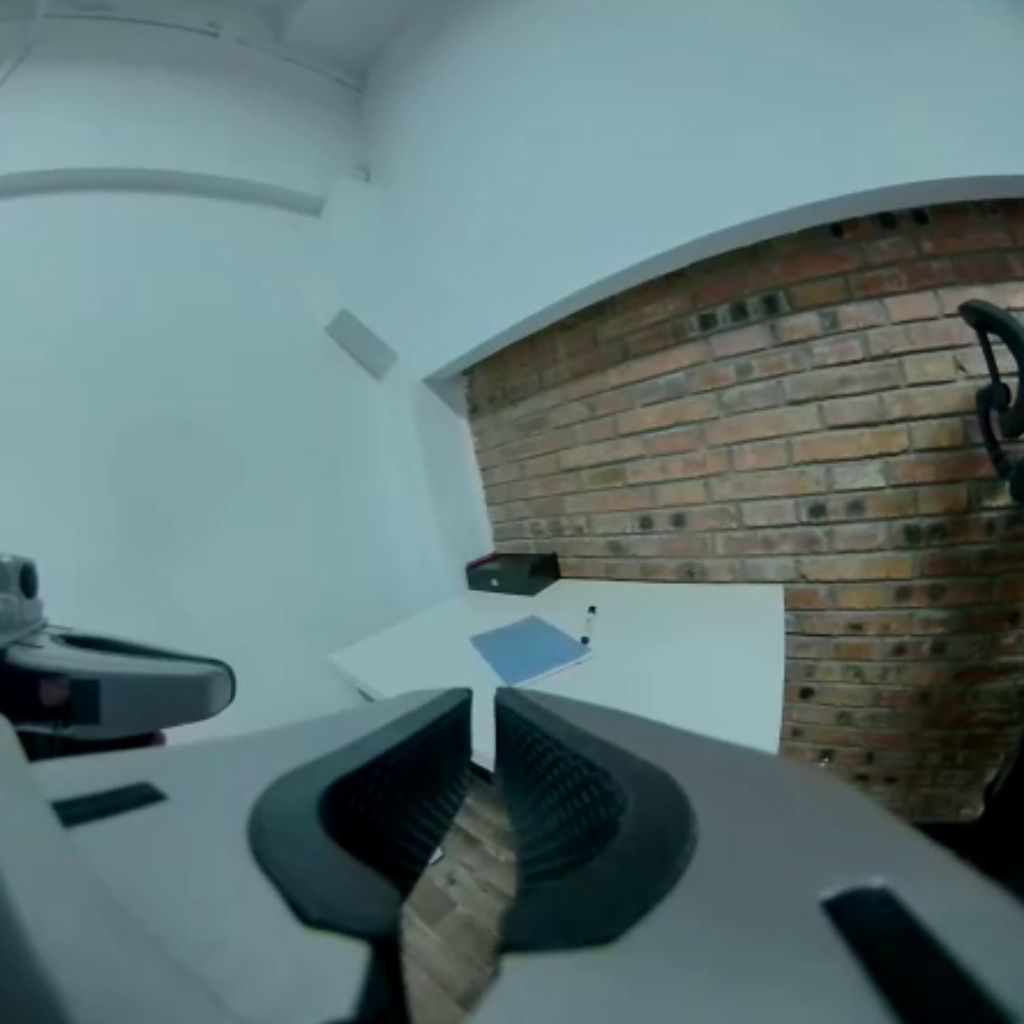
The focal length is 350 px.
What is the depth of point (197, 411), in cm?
69.1
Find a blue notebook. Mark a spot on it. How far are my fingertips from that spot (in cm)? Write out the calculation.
Where the fingertips would meet: pixel (463, 687), depth: about 10.7 cm
Blue notebook: pixel (524, 649), depth: about 60.8 cm
Forward = object depth - fingertip depth = 60.8 - 10.7 = 50.1 cm
Right of the fingertips: about 7.9 cm
Down from the fingertips: about 17.5 cm
Total distance = sqrt(forward^2 + right^2 + down^2) = sqrt(50.1^2 + 7.9^2 + 17.5^2) = 53.7 cm
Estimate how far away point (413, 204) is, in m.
0.840
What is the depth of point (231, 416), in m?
0.751
